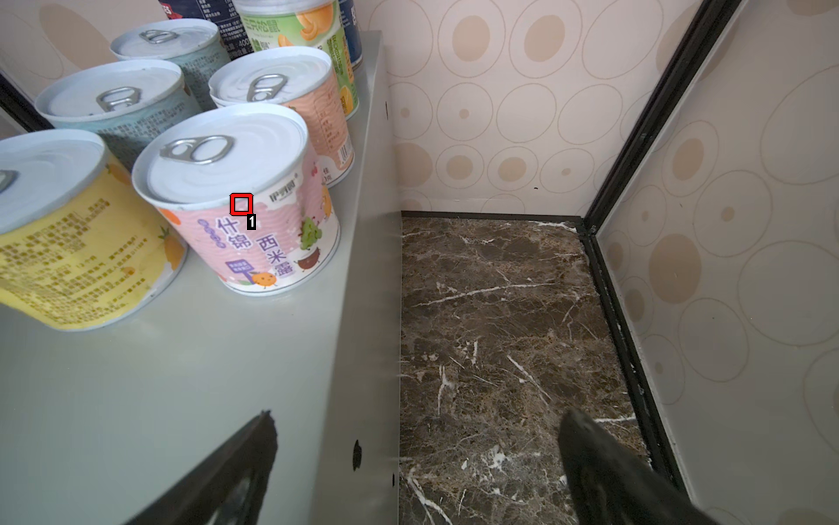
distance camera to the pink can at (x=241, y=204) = 11.8 cm
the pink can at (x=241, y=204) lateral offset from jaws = 7.1 cm to the left
